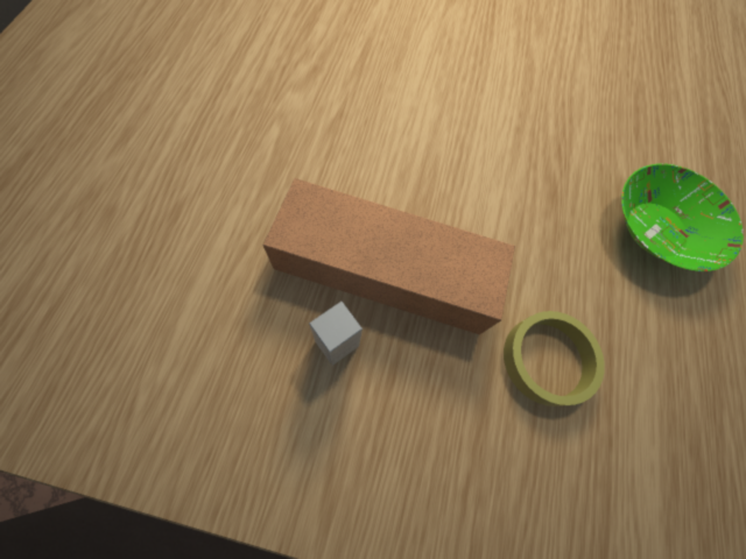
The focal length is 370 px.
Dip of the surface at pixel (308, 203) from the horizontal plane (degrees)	0
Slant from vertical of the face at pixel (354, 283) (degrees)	0
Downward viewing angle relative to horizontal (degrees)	69
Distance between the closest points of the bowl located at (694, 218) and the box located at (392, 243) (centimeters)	14.9
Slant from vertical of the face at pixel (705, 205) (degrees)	42
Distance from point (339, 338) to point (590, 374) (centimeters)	25.6
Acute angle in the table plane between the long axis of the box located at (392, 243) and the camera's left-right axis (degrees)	17
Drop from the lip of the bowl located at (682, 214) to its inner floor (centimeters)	3.5
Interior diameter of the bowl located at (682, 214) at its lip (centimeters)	13.6
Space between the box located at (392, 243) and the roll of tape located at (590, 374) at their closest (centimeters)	2.8
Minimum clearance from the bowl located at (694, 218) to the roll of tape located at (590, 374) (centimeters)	11.5
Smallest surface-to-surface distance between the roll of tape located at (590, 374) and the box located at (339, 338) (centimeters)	15.0
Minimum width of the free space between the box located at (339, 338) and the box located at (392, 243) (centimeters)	3.3
